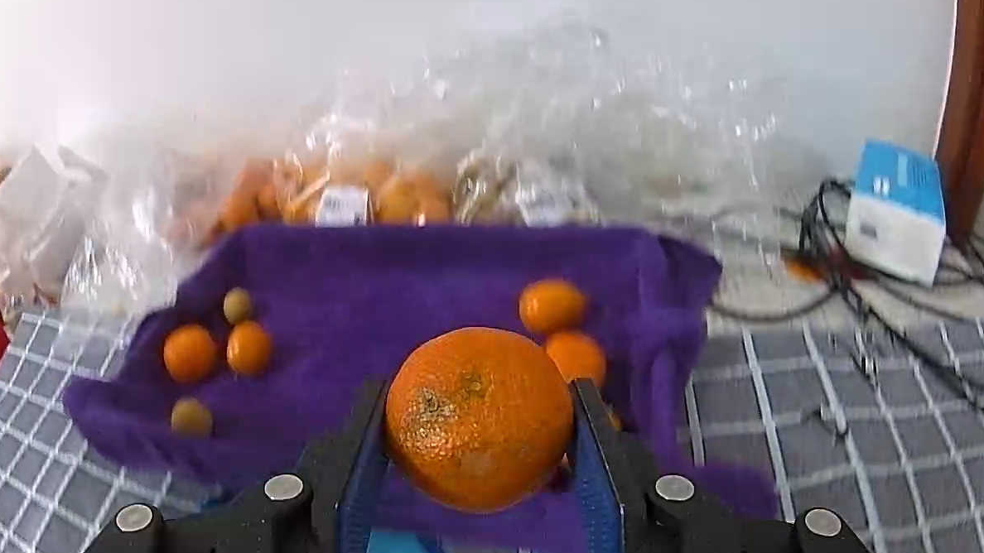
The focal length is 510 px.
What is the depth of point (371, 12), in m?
0.441
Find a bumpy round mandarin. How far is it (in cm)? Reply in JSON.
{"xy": [479, 418], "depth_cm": 9.5}
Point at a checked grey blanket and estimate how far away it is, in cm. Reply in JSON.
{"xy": [841, 442], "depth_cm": 20.5}
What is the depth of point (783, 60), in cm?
39.4
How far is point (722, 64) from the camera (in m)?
0.409
